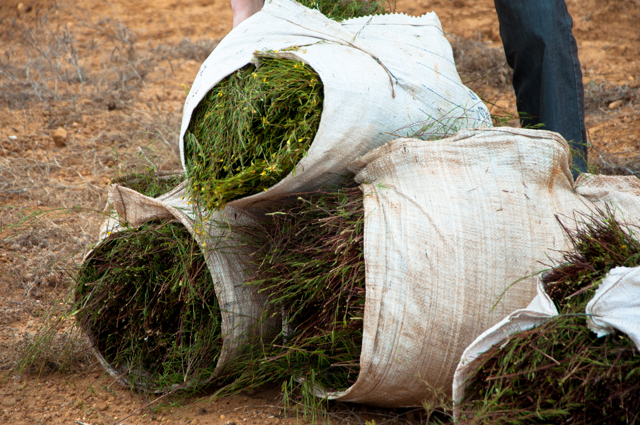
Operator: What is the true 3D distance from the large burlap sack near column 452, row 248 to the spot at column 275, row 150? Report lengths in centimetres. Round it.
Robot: approximately 51 cm
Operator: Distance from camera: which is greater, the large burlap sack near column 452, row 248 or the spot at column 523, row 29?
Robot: the spot at column 523, row 29
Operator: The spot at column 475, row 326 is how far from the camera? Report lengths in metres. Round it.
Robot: approximately 1.71 m
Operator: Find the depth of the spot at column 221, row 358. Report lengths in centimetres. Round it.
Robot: approximately 197 cm
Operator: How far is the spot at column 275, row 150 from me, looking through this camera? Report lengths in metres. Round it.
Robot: approximately 1.88 m
